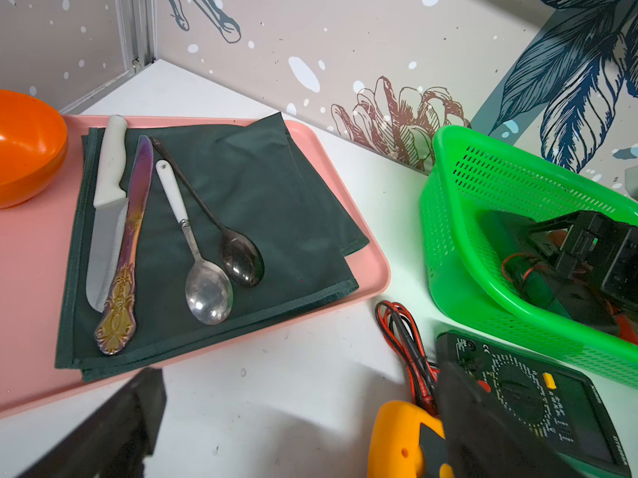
Working rightmost-first in the camera view, which should be grasped before the other, the dark green multimeter at <530, 390> or the yellow multimeter at <399, 440>?
=> the dark green multimeter
In standard pixel coordinates, does the dark green multimeter at <530, 390> have a smaller x-coordinate than the yellow multimeter at <399, 440>?
=> no
